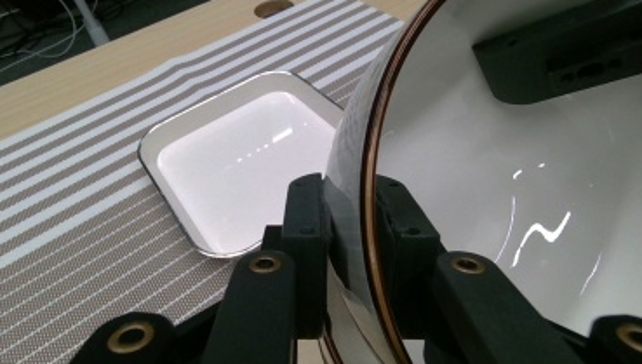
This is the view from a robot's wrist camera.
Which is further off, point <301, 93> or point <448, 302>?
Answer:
Point <301, 93>
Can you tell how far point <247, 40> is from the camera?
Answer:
41.9 centimetres
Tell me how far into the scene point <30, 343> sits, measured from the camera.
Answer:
21.9 centimetres
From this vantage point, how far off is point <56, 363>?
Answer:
21.1 centimetres
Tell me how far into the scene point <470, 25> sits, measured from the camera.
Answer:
9.8 centimetres
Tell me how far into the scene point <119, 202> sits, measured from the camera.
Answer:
28.4 centimetres
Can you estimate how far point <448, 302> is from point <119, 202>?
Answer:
28.4 centimetres
